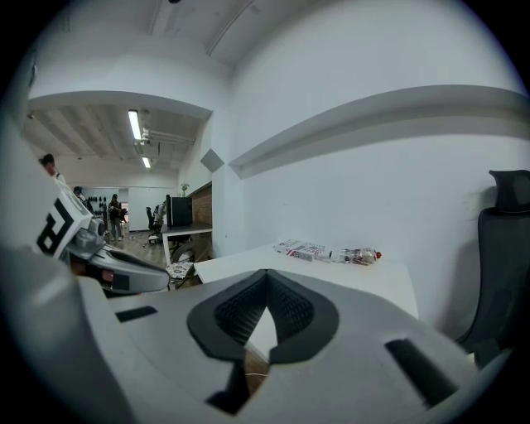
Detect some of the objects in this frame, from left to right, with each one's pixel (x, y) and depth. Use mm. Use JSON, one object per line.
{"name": "black office chair", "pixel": [154, 226], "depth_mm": 3787}
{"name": "white desk", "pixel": [166, 232], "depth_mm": 1406}
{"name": "black office chair", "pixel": [179, 241], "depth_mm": 2525}
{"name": "black computer monitor", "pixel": [180, 211], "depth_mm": 1949}
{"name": "white red patterned box", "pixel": [305, 251], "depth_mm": 621}
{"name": "clear plastic bottle", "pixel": [365, 256], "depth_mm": 448}

